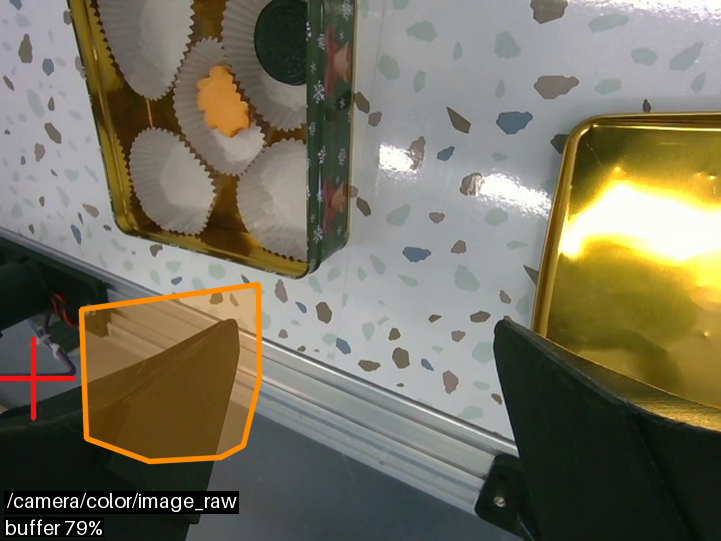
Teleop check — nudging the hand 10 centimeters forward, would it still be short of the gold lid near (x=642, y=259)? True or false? False.
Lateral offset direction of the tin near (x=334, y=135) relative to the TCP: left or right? left
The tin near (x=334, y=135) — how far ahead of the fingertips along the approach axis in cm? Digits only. 14.8
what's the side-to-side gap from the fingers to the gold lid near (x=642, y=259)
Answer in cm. right: 15.2
